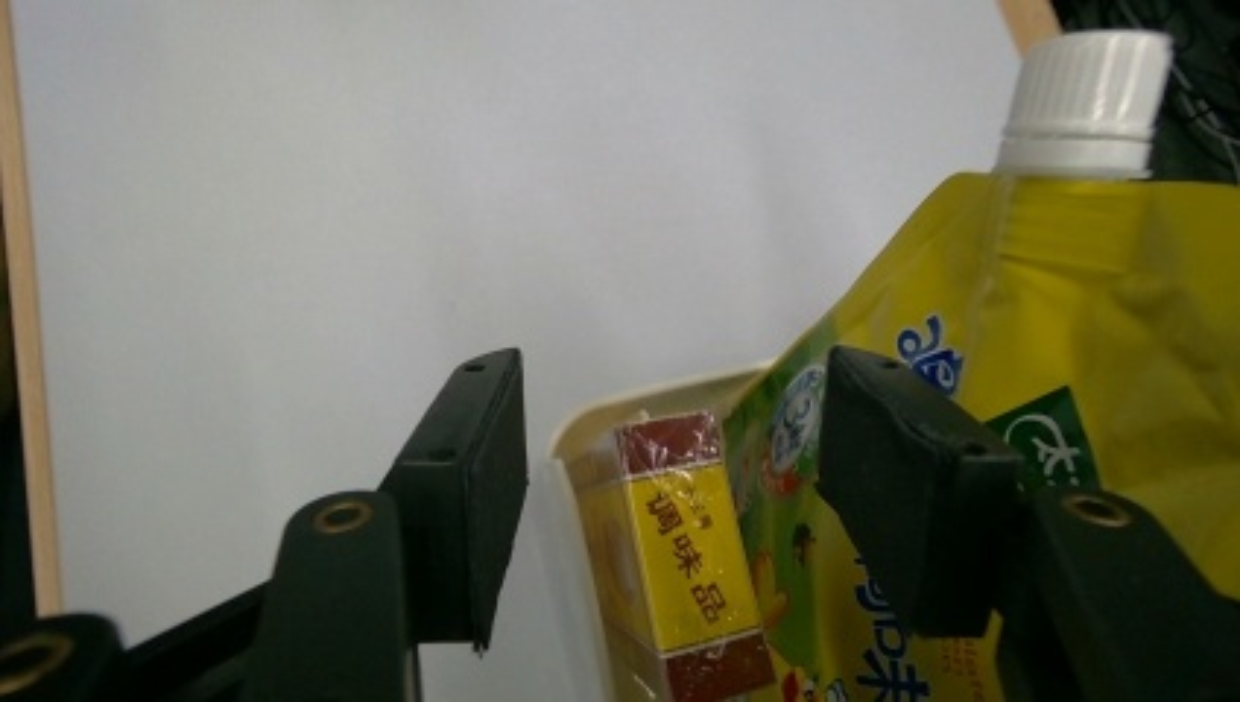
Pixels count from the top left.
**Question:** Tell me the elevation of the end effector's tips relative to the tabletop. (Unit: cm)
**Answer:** 15.4 cm

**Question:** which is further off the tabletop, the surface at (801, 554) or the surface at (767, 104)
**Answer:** The surface at (801, 554)

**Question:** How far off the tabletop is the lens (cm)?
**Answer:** 25.8 cm

